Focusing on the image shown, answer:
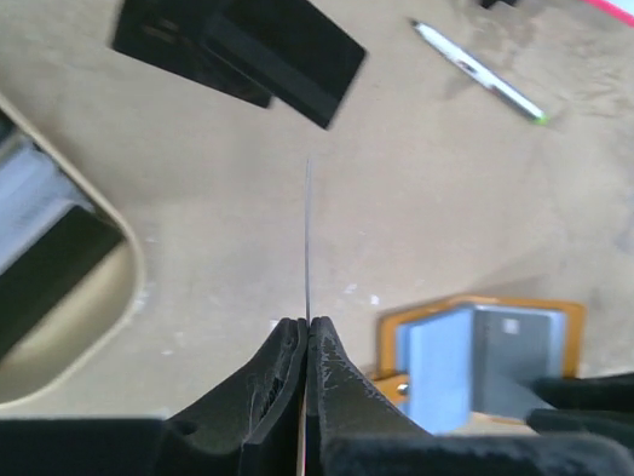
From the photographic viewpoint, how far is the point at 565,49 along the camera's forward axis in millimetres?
378

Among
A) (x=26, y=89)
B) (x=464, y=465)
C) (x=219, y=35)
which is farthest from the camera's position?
(x=219, y=35)

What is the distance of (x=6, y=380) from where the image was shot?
0.748 feet

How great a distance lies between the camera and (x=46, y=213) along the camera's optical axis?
0.679ft

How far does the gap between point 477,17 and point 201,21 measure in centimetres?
18.2

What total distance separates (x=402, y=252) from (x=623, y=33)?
26.0cm

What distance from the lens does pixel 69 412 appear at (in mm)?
272

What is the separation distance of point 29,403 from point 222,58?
19.8 centimetres

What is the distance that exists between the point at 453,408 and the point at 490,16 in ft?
0.91

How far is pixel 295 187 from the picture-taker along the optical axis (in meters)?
0.30

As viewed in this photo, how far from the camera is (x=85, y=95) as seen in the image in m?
0.24

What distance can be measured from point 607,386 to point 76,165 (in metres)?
0.35

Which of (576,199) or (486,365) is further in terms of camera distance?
(576,199)

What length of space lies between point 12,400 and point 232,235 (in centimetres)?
12.8

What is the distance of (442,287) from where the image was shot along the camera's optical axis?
371mm

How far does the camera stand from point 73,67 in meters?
0.24

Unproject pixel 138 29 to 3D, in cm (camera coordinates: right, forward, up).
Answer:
(-8.4, 24.9, 9.8)

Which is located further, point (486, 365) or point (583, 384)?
point (486, 365)

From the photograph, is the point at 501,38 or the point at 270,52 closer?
the point at 270,52

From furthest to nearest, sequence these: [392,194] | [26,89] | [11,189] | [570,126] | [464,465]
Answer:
[570,126] → [392,194] → [26,89] → [11,189] → [464,465]

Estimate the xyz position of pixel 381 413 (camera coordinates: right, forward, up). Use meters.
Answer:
(0.010, 0.079, -0.027)

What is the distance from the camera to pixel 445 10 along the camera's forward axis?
323mm

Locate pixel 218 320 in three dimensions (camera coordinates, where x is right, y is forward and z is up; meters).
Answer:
(-0.056, 0.298, -0.047)
